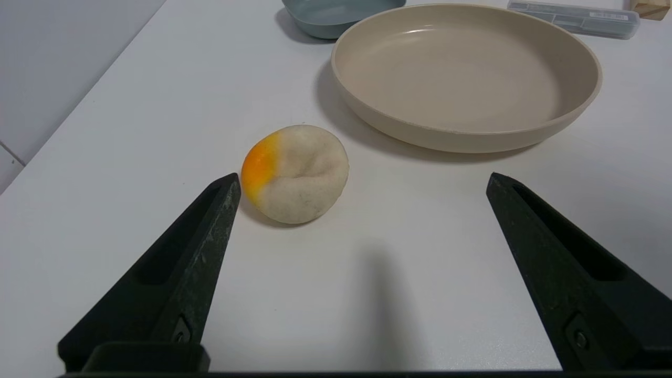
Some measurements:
Question: Need depth of the spot at pixel (637, 340) from the camera.
(A) 6cm
(B) 18cm
(C) 10cm
Answer: A

Question: How far is it from the spot at pixel (242, 251) over to the spot at pixel (637, 340)?
(A) 18cm
(B) 11cm
Answer: A

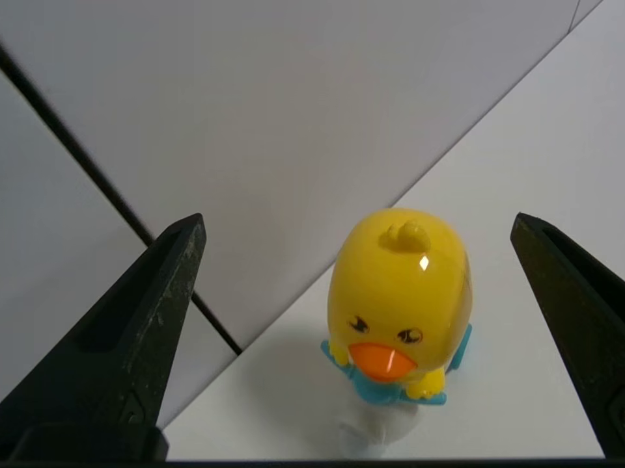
Question: Need depth of the spot at pixel (494, 407) from the camera.
(A) 21cm
(B) 37cm
Answer: A

Question: How far is it from the spot at pixel (219, 123) over to the spot at pixel (402, 124)?
(A) 13cm
(B) 23cm
Answer: A

